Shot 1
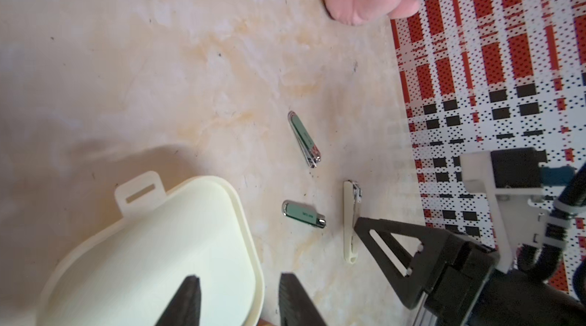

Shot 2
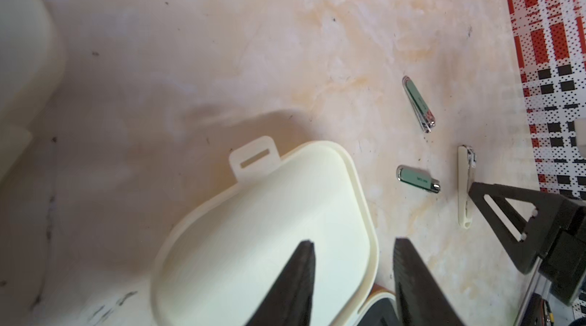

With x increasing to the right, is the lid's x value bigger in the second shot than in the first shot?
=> yes
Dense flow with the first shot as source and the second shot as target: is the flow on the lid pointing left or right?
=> right
